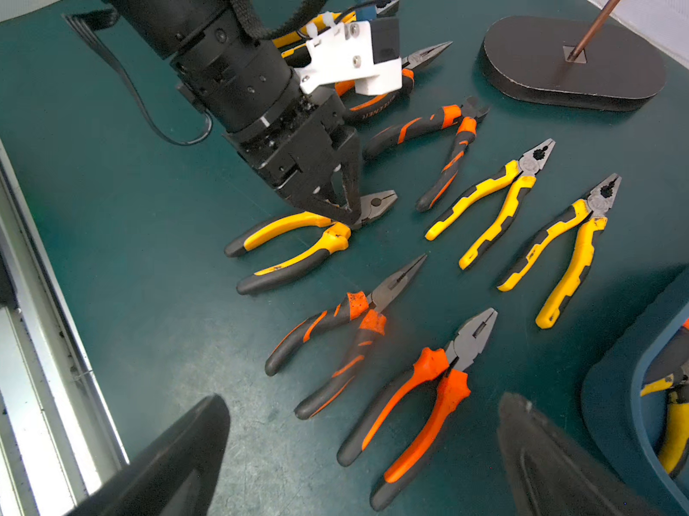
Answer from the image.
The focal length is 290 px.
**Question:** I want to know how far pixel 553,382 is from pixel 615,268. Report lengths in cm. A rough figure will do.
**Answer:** about 13 centimetres

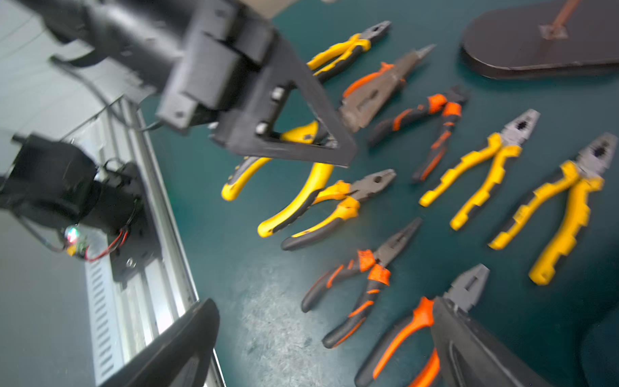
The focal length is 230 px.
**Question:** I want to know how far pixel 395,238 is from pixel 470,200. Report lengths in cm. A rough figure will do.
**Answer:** about 9 centimetres

